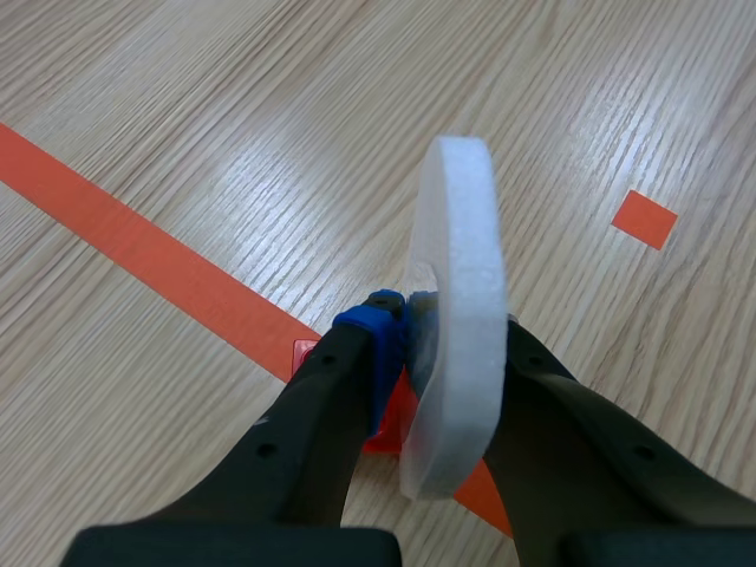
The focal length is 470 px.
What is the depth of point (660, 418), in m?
0.149
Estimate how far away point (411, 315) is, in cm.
14.6
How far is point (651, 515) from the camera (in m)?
0.070
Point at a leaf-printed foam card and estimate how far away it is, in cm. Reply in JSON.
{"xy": [460, 272], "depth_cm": 9.4}
